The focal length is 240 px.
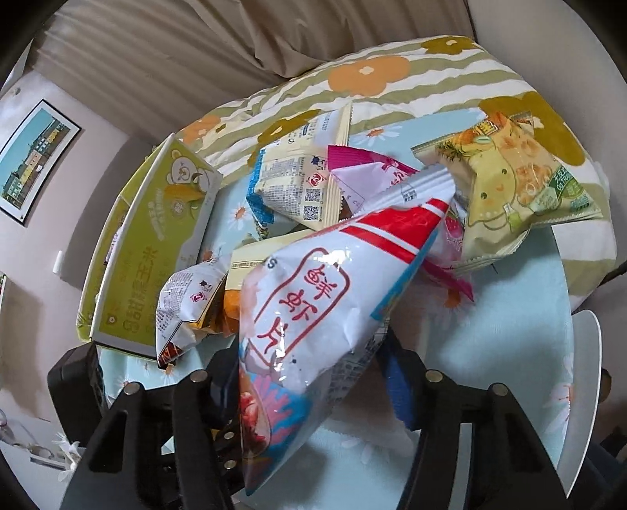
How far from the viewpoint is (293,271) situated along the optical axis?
81 millimetres

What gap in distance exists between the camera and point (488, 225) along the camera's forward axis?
0.10 meters

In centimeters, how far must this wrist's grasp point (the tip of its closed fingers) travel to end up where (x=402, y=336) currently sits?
5.3

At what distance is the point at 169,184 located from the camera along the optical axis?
0.25 m

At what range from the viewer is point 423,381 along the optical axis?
0.07m

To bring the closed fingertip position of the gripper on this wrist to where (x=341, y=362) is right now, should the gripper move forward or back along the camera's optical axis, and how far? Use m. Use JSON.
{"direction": "back", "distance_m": 0.057}

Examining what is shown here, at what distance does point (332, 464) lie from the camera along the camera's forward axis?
12.6 centimetres

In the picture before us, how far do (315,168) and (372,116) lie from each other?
47.1 cm

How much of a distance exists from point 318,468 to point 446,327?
13.4 cm

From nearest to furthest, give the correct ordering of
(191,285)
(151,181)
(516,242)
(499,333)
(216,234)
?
(516,242) → (499,333) → (191,285) → (151,181) → (216,234)

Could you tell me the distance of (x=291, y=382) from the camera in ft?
0.22

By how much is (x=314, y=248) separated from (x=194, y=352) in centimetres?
22.3

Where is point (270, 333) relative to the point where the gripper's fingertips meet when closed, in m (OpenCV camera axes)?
(-0.014, -0.015, -0.055)

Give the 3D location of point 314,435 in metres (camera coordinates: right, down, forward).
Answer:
(0.002, 0.121, 0.142)

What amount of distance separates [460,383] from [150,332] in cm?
28.6

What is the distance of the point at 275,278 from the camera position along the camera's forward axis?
0.08 m

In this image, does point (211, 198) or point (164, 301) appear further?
point (211, 198)

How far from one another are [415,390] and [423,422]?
12mm

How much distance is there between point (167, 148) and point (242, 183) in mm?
122

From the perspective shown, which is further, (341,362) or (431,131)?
(431,131)

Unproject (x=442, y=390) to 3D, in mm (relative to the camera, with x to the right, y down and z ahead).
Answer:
(44, 42, 65)

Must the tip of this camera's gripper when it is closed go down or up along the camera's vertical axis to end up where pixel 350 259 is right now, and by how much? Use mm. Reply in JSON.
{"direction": "up", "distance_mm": 39}

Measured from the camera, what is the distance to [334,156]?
0.487 feet

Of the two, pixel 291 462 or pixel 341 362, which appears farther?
pixel 291 462

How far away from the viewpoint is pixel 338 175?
5.84 inches

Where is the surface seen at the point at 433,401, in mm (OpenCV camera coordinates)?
(40, 45, 63)

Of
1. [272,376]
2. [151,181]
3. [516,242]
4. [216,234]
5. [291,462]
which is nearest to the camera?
[272,376]
